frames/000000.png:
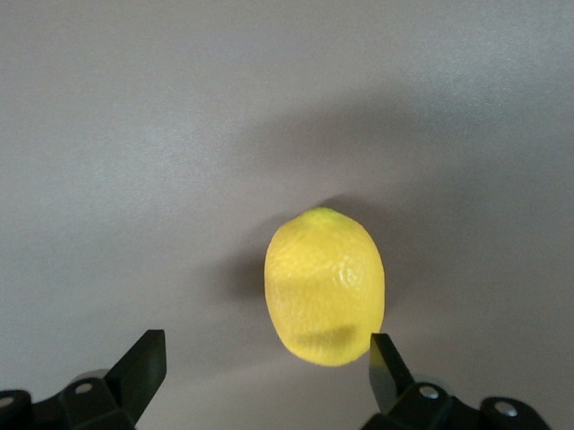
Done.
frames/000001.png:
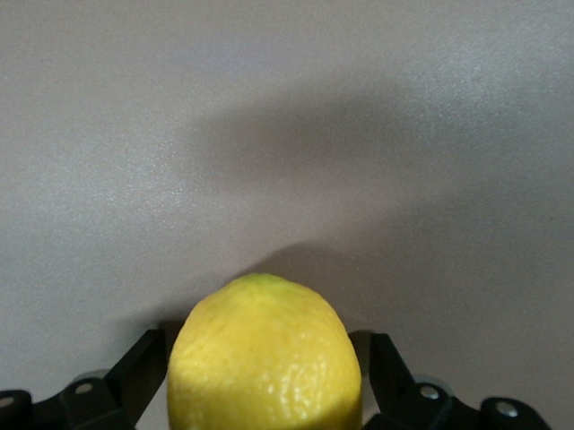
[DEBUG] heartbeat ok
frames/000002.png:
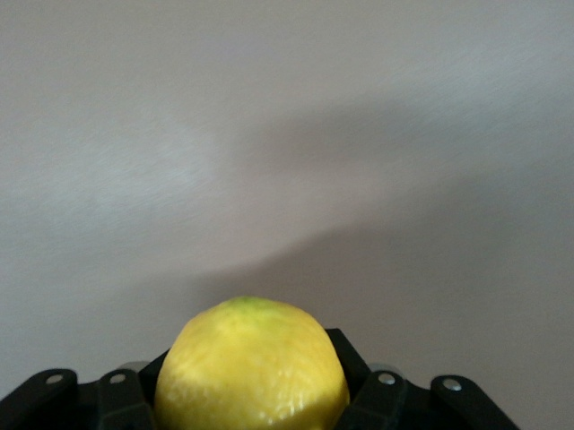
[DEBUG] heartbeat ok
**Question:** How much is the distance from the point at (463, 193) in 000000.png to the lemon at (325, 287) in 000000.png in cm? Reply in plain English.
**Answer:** It's about 11.1 cm.

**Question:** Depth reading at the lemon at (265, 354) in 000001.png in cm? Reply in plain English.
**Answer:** Somewhere near 9.9 cm.

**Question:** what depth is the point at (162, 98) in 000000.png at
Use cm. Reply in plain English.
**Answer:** Estimated at 19.5 cm.

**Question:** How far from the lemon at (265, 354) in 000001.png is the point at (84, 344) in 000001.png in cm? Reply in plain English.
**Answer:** The distance is about 9.2 cm.

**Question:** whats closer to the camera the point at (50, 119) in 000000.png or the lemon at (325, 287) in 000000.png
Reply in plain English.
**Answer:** The lemon at (325, 287) in 000000.png is closest.

